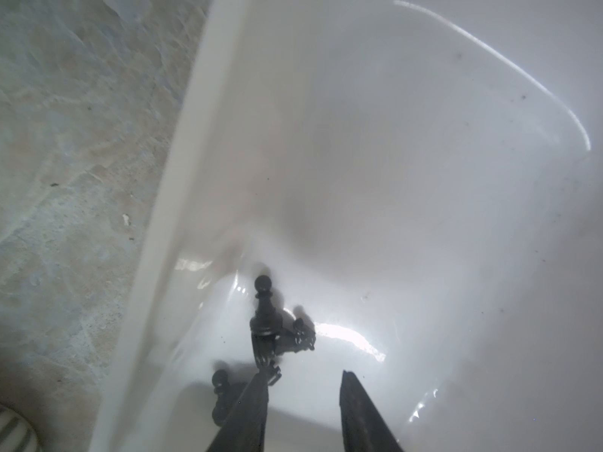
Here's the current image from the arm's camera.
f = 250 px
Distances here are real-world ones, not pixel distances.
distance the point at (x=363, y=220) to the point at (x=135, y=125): 0.104 m.
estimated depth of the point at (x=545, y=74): 0.105 m.
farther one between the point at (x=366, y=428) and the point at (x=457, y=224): The point at (x=457, y=224).
